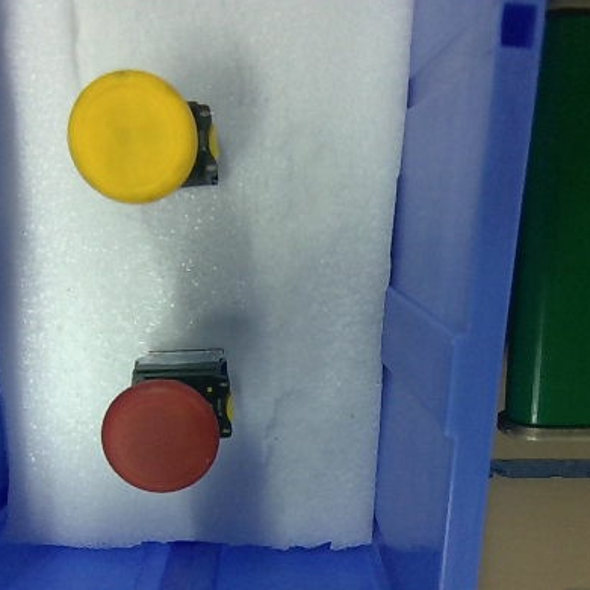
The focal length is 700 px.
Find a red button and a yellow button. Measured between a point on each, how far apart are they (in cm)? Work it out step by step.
Red button: at (161, 431), depth ≈ 22.8 cm
Yellow button: at (130, 124), depth ≈ 20.7 cm
Difference across the image ≈ 9.3 cm
Depth difference = 22.8 - 20.7 = 2.1 cm
Total distance = √(difference across the image² + depth difference²) = √(9.3² + 2.1²) = 9.5 cm
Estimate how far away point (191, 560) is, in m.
0.310
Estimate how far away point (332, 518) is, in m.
0.317
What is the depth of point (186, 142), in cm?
21.0
